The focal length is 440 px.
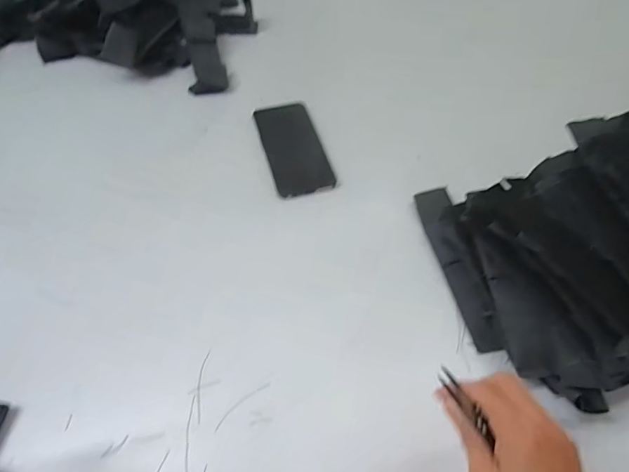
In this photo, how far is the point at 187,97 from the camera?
2.133 feet

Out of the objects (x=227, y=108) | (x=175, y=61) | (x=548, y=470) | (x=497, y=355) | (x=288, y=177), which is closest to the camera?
(x=548, y=470)

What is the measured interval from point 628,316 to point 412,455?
0.213 meters

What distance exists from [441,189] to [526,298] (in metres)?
0.174

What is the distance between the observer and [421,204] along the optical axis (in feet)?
1.719

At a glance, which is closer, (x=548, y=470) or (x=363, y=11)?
(x=548, y=470)

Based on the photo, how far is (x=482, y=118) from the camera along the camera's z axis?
1.865ft

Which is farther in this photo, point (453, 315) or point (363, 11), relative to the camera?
point (363, 11)

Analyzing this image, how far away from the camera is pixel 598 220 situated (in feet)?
1.327

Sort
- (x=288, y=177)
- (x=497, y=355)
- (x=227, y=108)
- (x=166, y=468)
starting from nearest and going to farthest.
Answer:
(x=166, y=468) < (x=497, y=355) < (x=288, y=177) < (x=227, y=108)

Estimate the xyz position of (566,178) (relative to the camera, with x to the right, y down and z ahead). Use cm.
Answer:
(25.6, -5.9, 44.3)

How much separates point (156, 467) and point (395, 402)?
0.706ft

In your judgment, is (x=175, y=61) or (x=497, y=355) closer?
(x=497, y=355)

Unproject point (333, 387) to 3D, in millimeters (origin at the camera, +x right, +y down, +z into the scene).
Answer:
(17, 141, 406)

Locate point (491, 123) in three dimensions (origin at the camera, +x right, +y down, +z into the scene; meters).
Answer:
(0.229, -0.146, 0.564)

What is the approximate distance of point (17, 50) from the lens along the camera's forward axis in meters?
0.712

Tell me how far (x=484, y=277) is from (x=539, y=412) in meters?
0.193

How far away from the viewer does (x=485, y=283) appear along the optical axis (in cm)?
44.1

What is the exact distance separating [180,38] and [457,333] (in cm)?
63.8

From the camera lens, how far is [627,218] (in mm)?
393

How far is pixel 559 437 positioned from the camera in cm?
24.9

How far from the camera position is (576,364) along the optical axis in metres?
0.372

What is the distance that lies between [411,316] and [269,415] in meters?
0.176
